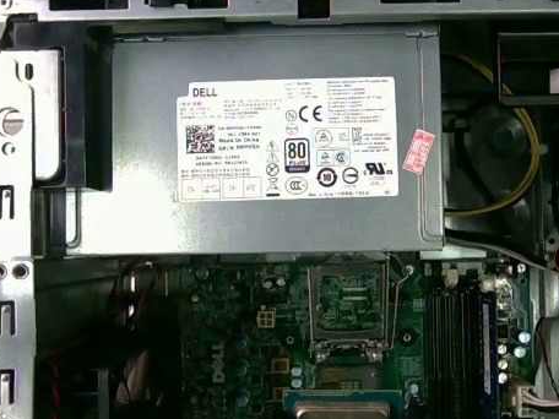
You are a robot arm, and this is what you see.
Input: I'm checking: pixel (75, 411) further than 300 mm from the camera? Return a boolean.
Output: false
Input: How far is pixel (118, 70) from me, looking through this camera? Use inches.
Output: It's about 7.1 in away.
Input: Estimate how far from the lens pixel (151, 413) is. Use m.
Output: Around 0.217 m.
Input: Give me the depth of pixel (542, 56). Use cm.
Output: 17.1 cm, roughly.
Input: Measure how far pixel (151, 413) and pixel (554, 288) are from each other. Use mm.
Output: 256 mm
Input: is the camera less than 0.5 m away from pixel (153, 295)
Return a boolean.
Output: true
